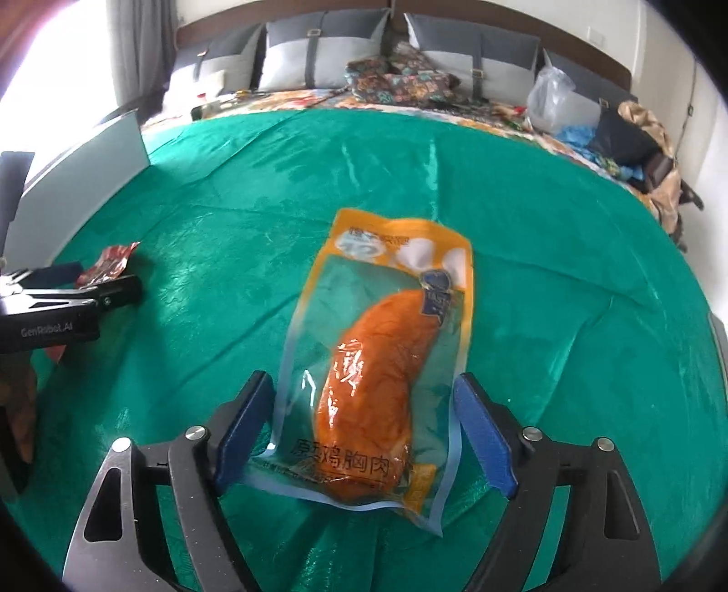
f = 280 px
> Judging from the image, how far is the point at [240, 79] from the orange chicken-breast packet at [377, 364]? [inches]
My estimate is 56.8 inches.
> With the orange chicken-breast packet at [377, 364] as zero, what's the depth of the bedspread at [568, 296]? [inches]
By about 1.7 inches.
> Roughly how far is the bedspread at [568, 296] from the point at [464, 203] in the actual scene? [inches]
Straight line: 4.3 inches.
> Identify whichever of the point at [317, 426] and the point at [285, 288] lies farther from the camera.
The farther one is the point at [285, 288].
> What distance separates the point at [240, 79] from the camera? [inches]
About 35.9 inches.
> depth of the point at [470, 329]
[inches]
About 5.0 inches.
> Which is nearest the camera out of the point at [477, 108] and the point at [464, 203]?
The point at [464, 203] is closer to the camera.
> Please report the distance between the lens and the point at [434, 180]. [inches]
Roughly 8.9 inches from the viewpoint.
